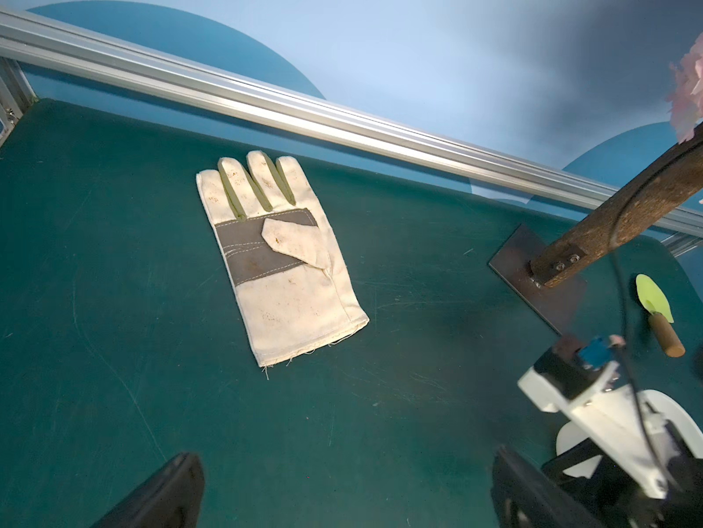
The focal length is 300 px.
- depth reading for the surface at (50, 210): 0.287 m
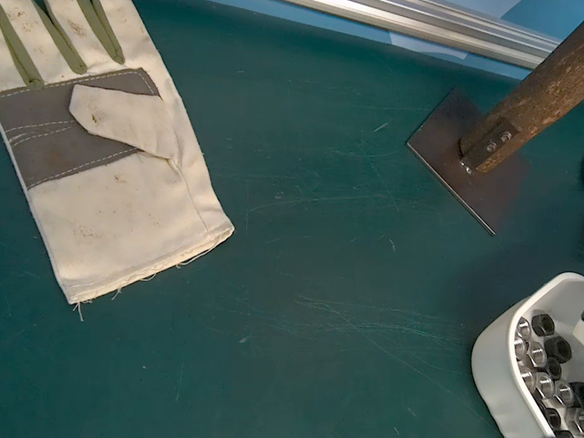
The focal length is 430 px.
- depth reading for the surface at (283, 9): 0.450 m
